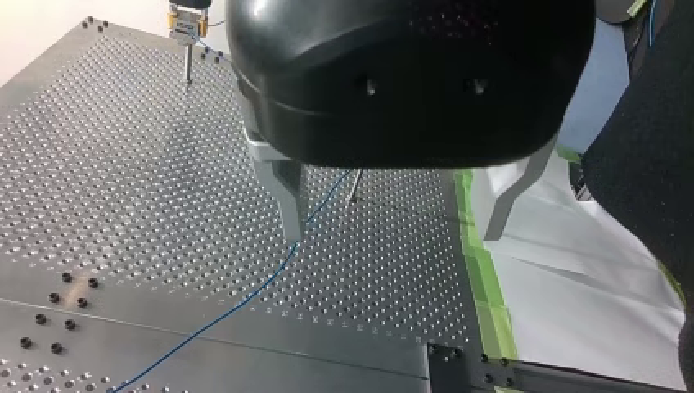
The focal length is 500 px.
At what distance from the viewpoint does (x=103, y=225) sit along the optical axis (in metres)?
0.656

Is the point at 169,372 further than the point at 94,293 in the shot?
No

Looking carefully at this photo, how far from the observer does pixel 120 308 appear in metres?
0.573

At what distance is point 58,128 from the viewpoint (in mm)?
771

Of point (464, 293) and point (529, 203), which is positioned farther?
point (529, 203)

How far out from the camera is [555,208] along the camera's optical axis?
3.383 ft

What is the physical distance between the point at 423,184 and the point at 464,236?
14.0 cm

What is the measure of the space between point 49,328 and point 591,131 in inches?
49.39

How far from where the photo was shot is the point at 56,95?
82.8 centimetres

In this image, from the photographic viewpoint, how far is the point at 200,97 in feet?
3.102

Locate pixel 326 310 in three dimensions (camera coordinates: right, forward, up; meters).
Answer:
(-0.034, 0.652, -0.129)

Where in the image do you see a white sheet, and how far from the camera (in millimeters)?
[573,271], 870 millimeters

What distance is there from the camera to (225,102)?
95.5 centimetres

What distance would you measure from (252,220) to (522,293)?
1.424 feet

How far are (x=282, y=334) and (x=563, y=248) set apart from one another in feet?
1.886

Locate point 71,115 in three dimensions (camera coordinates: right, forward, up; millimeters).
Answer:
(-451, 801, 155)

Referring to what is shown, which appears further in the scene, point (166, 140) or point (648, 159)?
point (648, 159)

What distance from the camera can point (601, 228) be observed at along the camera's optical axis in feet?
3.351
